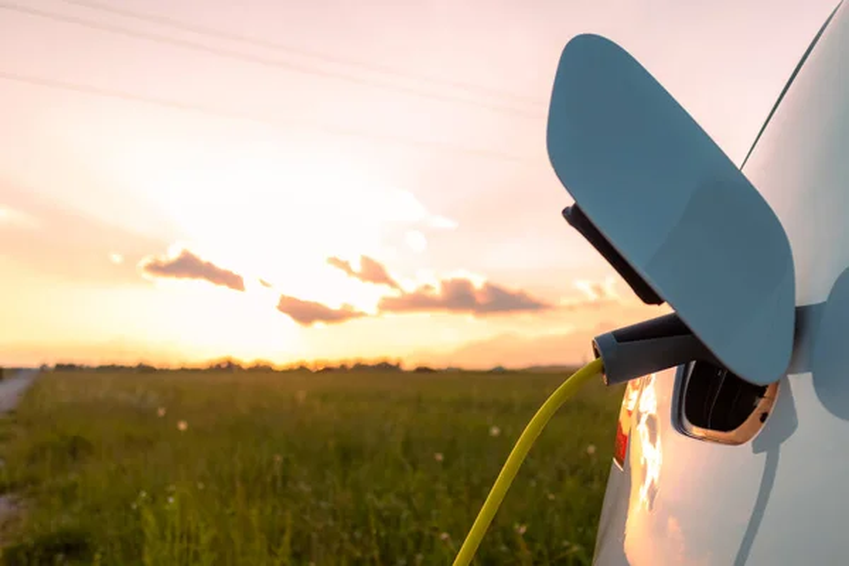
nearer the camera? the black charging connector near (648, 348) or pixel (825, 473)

pixel (825, 473)

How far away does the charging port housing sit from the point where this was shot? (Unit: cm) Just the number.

138

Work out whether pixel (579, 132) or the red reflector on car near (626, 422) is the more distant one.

red reflector on car near (626, 422)

